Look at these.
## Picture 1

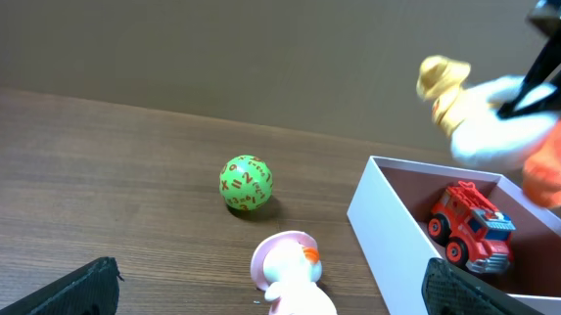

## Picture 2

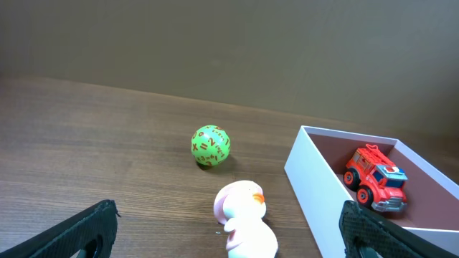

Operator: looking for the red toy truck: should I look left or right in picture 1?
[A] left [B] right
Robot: [B]
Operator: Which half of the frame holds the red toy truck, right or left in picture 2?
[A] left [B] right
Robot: [B]
